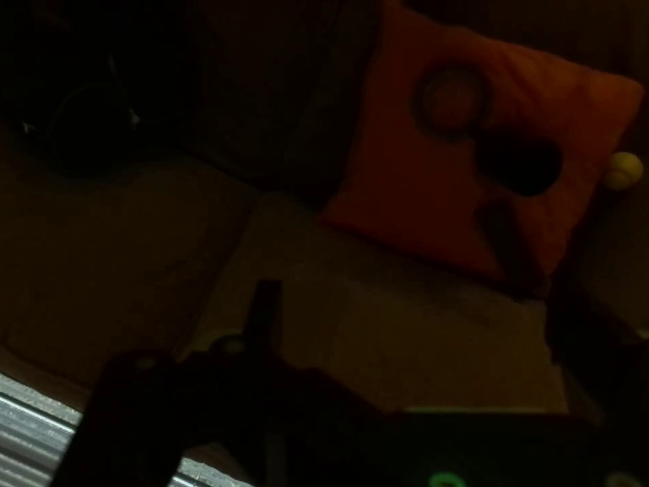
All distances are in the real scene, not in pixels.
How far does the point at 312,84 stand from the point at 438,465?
2.907 ft

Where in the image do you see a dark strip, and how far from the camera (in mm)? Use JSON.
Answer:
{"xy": [510, 244], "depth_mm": 822}

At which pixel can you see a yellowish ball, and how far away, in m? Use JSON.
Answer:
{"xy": [625, 170], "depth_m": 0.787}

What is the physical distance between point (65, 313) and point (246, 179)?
42.0 centimetres

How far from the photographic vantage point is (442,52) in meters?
0.745

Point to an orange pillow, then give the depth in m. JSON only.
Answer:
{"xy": [407, 176], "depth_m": 0.810}

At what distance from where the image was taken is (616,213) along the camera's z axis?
828 millimetres

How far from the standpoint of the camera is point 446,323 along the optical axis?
81.8 centimetres

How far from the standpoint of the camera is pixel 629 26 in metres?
0.740

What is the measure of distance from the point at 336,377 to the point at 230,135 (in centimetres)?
51.9

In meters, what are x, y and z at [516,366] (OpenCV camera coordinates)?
(0.309, 0.197, 0.799)

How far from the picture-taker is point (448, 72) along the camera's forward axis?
74.0cm

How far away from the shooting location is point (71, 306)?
29.61 inches

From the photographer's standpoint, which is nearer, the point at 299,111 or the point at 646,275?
the point at 646,275

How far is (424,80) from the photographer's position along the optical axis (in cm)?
75.6

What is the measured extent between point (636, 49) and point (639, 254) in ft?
1.015

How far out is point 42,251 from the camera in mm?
784

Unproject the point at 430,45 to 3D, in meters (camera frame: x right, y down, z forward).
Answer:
(0.160, -0.298, 0.751)

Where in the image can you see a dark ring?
(422, 101)

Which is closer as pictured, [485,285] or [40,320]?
[40,320]

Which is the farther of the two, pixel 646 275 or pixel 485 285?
pixel 485 285
